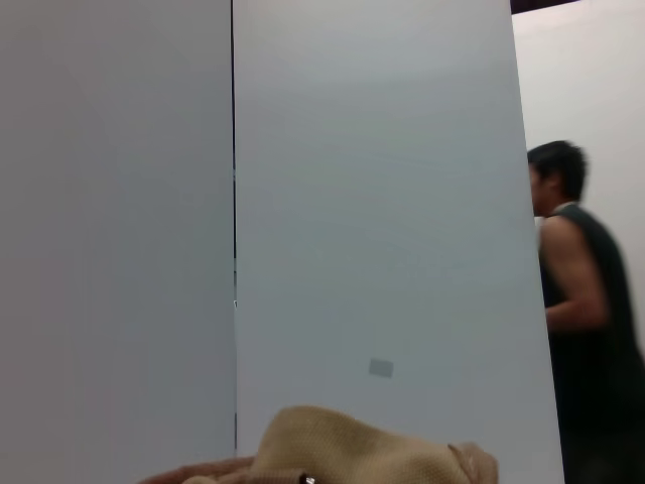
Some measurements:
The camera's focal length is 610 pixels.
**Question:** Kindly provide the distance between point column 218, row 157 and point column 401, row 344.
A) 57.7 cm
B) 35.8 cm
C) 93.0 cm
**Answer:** B

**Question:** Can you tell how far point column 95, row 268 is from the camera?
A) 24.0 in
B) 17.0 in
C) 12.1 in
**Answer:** A

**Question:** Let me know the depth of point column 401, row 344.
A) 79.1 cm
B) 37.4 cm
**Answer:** A

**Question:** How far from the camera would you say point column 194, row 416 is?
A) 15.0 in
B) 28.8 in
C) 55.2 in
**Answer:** B

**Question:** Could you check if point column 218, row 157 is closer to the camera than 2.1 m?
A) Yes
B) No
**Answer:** A

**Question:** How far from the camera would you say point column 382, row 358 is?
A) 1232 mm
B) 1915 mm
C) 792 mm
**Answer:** C

